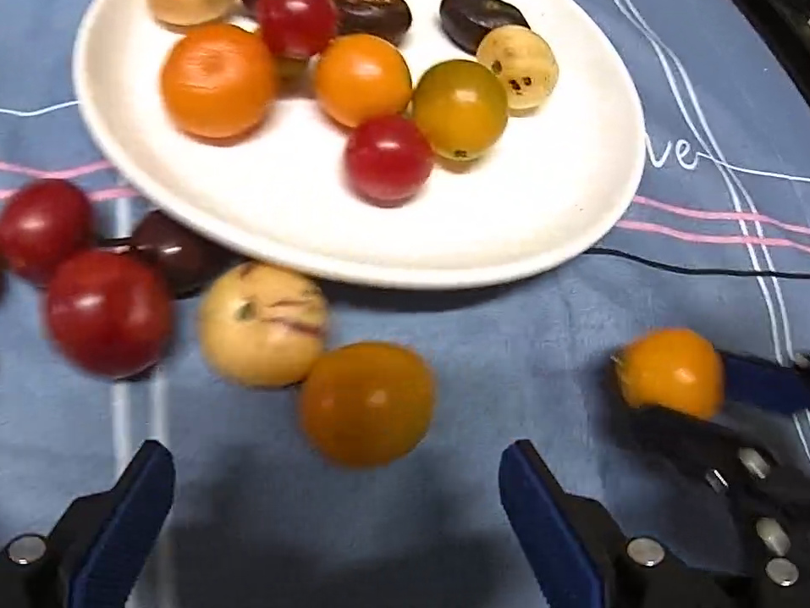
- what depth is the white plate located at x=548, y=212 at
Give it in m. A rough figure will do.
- 0.19 m
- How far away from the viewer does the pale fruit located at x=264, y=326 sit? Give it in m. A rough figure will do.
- 0.15 m
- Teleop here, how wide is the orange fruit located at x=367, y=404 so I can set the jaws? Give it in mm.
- 39 mm
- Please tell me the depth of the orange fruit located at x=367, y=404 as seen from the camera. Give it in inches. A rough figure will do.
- 6 in
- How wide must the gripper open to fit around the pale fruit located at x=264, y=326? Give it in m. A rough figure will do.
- 0.04 m
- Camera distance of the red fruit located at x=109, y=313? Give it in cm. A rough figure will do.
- 14 cm
